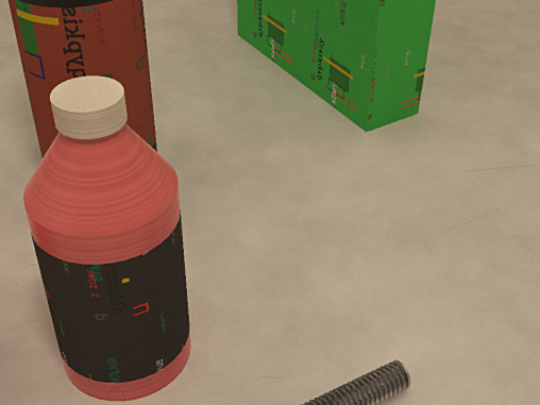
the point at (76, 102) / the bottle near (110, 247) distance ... 0.063 m.
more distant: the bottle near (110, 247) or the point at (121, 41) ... The point at (121, 41).
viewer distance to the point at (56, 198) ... 0.313 m.
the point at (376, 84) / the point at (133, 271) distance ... 0.295 m.
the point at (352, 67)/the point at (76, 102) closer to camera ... The point at (76, 102).
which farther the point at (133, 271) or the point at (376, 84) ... The point at (376, 84).
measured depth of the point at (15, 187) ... 0.521 m.
